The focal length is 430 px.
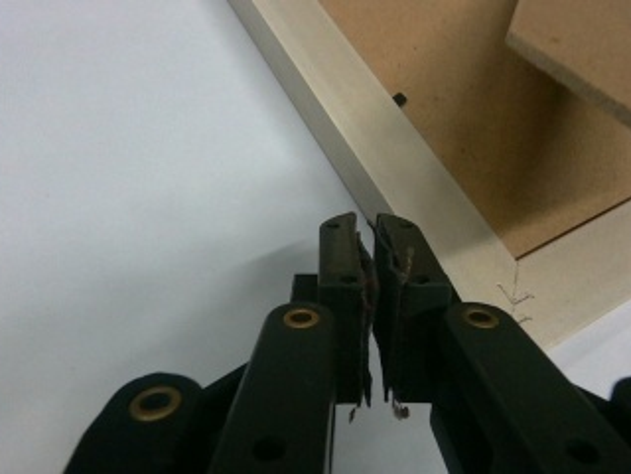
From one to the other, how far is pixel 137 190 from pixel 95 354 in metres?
0.05

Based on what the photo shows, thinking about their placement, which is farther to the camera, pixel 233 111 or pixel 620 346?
pixel 233 111

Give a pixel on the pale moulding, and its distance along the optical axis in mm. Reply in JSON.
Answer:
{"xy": [420, 188], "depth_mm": 131}

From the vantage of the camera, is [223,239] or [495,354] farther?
[223,239]

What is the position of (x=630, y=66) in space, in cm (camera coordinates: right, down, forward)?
(5.9, -3.2, 7.8)

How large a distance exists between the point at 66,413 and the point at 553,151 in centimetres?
18.2

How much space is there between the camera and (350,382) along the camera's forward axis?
8.0cm

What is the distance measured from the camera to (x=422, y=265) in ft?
0.27

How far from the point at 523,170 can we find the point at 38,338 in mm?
167

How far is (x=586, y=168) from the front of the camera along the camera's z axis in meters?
0.16

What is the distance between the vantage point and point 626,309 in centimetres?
11.9

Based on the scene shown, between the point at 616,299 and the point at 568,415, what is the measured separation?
0.275ft

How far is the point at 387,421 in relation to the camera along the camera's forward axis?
11.0cm

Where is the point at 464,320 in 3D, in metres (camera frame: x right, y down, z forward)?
(0.025, 0.014, 0.070)

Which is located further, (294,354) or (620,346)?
(620,346)

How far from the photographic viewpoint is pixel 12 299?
0.13 meters

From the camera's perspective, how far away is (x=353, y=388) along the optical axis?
8.0 centimetres

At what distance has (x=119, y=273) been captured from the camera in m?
0.13
